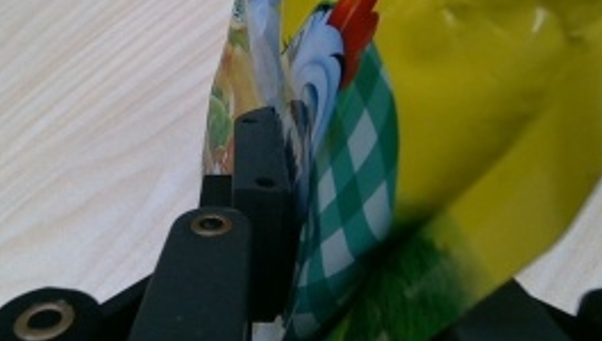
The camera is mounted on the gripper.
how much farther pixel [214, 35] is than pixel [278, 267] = 14.6 cm
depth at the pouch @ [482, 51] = 5.0 cm
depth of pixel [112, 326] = 6.6 cm
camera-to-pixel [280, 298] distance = 8.6 cm
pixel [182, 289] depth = 6.3 cm
